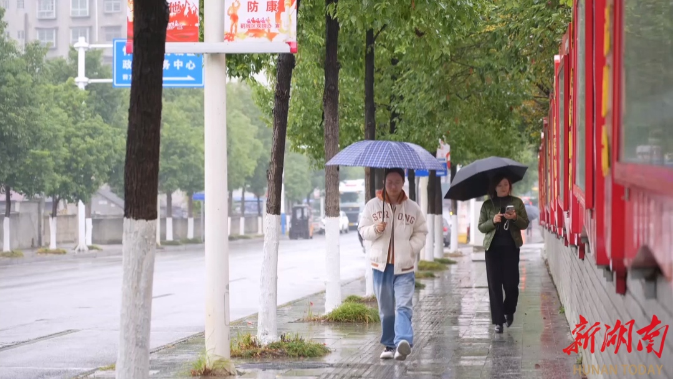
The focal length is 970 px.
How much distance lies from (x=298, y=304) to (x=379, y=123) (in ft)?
22.0

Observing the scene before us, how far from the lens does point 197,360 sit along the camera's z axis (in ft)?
28.0

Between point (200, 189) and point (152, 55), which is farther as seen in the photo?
point (200, 189)

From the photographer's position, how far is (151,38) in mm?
5316

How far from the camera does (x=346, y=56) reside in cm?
1642

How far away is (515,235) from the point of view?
36.0 feet

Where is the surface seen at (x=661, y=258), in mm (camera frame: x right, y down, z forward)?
(991, 209, 2947)

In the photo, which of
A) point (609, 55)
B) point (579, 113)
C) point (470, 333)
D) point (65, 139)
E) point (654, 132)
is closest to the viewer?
point (654, 132)

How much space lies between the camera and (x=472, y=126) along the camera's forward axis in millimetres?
20562

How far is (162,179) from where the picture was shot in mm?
53312

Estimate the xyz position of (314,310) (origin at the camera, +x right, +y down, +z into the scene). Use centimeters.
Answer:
(-35, 191, 1535)

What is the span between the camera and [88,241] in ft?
148

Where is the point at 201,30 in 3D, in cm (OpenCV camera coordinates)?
(-188, -220, 1343)

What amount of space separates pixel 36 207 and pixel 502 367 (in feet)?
136

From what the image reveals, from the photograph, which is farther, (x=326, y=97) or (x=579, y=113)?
(x=326, y=97)

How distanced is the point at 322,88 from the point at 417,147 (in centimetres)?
1042

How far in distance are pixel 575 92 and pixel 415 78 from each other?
1076 cm

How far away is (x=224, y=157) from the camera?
27.8 ft

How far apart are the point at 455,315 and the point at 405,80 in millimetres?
6125

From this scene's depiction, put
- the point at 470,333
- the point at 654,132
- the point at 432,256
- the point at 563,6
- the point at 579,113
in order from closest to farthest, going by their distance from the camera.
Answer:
the point at 654,132
the point at 579,113
the point at 470,333
the point at 563,6
the point at 432,256

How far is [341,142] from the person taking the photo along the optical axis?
2261 centimetres

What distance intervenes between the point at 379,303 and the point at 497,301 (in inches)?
95.2

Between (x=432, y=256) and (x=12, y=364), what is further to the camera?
(x=432, y=256)
